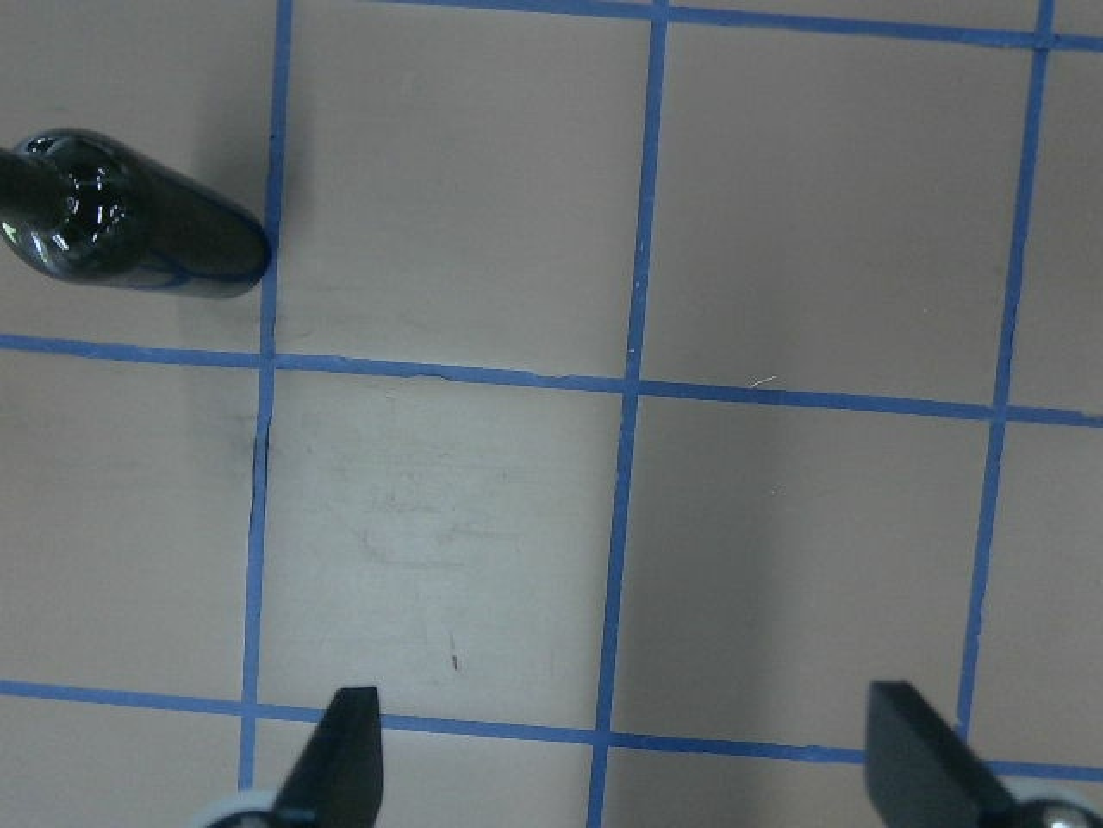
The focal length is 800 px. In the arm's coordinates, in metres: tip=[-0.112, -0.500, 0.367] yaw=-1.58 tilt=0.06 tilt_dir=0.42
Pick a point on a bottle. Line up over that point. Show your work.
Bottle: pixel (93, 214)
Going straight down, the gripper lands at: (588, 473)
Offset right in the picture ≈ -0.220 m
Offset up in the picture ≈ 0.138 m
Picture right, in the arm's axes = (cos(yaw), sin(yaw)) = (cos(-1.58), sin(-1.58)) = (-0.009, -1.000)
Picture up, in the arm's axes = (-sin(yaw), cos(yaw)) = (1.000, -0.009)
Move = offset right × picture right + offset up × picture up = -0.220 × (-0.009, -1.000) + 0.138 × (1.000, -0.009) = (0.140, 0.219) m
Target = tip + move = (-0.112, -0.500) + (0.140, 0.219) = (0.028, -0.281) m
Distance to move = √(0.140² + 0.219²) = 0.260 m
Lined up before moving (within 0.02 m)? 0.260 ≥ 0.02, so no
